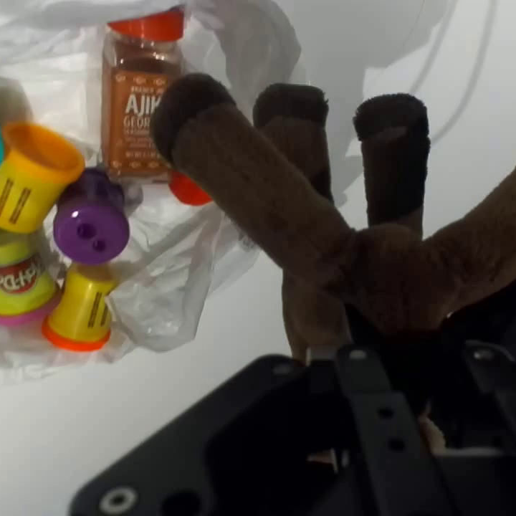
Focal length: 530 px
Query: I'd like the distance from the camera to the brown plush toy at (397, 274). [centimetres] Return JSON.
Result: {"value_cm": 14.4}
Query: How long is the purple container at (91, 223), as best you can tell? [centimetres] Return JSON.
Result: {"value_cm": 6.5}
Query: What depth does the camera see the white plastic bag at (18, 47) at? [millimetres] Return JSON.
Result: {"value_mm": 275}
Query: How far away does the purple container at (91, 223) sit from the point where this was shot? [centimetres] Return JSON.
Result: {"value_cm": 33.0}
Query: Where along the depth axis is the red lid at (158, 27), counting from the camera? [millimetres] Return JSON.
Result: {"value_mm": 306}
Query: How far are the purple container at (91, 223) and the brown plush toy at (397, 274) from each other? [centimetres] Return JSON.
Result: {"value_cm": 24.4}
